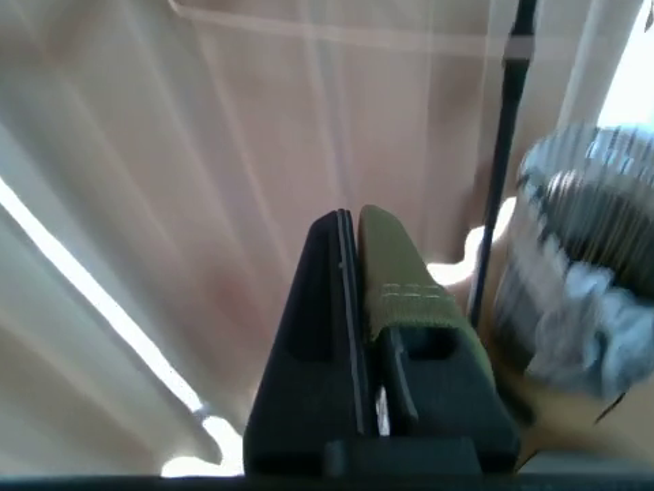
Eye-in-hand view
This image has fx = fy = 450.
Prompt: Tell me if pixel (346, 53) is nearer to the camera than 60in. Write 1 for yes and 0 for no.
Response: 1

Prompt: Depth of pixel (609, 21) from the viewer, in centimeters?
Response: 100.4cm

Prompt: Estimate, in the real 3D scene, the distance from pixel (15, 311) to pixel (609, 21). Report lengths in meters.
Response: 1.261m

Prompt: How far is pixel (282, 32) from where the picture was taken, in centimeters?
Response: 49.7cm

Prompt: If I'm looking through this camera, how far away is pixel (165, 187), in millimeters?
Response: 513mm

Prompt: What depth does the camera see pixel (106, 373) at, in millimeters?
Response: 617mm

